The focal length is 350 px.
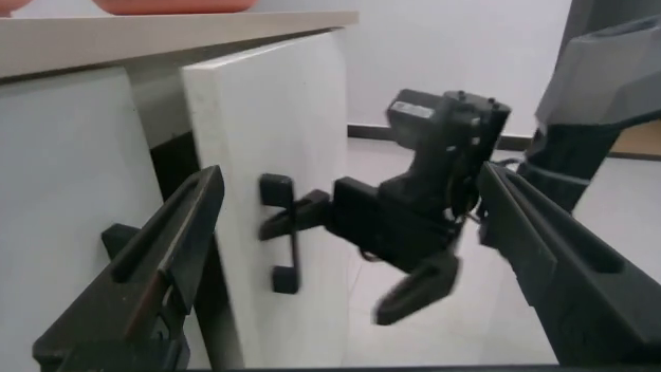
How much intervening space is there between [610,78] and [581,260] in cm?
21.3

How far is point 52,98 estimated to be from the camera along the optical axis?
0.17 meters

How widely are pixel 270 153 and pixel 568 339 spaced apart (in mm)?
208

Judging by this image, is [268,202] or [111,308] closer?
[111,308]

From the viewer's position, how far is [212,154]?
197 millimetres

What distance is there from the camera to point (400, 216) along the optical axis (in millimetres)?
259

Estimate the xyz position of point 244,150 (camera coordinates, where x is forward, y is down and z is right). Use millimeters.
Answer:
(214, -22, -53)

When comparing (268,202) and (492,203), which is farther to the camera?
(268,202)

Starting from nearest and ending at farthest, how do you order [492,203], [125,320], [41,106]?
[125,320] → [492,203] → [41,106]

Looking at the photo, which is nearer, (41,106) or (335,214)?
(41,106)

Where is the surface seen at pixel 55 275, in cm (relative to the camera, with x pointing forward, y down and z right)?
(17.9, 4.7, -14.6)

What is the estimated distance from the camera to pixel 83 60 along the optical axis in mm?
168

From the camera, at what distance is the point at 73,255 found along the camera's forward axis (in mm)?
188

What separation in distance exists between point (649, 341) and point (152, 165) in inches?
9.88

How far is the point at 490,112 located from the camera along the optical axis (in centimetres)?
23.4

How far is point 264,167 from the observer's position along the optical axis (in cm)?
24.5

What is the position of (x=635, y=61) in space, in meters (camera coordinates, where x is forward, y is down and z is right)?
(0.222, -0.079, 0.195)

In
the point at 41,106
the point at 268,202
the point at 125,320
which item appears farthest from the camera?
the point at 268,202

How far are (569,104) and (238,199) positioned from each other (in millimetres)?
236

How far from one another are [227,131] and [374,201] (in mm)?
126

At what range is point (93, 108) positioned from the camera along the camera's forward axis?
188 millimetres

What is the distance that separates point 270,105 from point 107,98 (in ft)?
0.32

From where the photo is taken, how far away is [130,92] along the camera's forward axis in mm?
210
